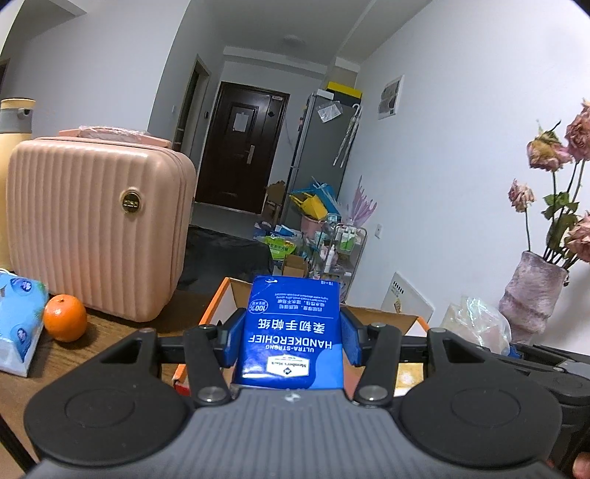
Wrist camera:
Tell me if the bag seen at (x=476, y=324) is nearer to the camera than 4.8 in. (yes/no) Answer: no
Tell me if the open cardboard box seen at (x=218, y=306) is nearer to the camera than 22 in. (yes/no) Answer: yes
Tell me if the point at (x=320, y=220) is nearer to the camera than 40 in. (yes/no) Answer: no
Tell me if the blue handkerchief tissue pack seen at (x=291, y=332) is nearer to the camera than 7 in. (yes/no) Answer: yes
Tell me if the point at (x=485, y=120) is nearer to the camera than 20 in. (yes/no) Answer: no
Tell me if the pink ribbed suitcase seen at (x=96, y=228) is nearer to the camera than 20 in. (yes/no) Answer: yes
